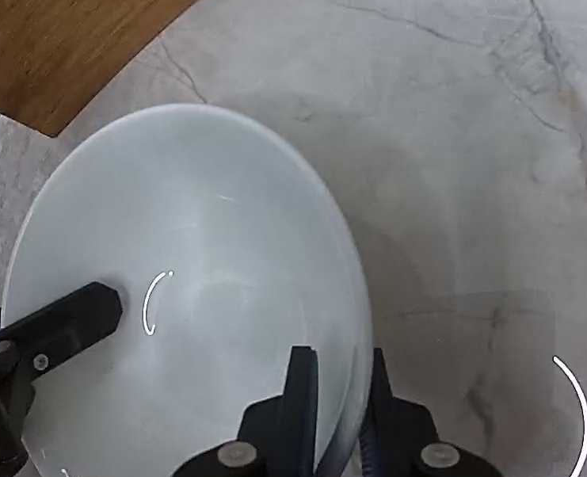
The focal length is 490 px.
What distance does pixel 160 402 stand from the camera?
0.164 meters

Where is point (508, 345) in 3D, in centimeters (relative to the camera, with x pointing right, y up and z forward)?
(6.6, -3.3, 13.9)

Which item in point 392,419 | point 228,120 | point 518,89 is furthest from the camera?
point 518,89

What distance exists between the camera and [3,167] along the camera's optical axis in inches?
9.95

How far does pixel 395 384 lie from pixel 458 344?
0.024m

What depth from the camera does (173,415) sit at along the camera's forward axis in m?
0.162

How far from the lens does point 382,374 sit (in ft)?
0.352

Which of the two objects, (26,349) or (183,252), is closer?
(26,349)

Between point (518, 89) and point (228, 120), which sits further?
point (518, 89)

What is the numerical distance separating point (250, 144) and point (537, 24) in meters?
0.117

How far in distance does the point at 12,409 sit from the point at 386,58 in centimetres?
17.2

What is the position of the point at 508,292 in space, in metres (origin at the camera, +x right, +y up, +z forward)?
(0.067, -0.017, 0.142)

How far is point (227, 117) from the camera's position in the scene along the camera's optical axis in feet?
0.413

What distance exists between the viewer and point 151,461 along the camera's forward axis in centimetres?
15.1

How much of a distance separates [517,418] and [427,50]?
0.434 ft

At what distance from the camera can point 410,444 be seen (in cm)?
8.4

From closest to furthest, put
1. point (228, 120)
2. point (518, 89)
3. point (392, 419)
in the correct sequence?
point (392, 419) → point (228, 120) → point (518, 89)

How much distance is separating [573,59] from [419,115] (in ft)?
0.202

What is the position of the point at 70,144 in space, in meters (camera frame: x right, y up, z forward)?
(-0.116, 0.048, 0.229)

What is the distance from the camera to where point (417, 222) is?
0.157 m

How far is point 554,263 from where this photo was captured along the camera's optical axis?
13.7 centimetres

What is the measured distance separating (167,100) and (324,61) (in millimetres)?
74

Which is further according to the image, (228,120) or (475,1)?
(475,1)
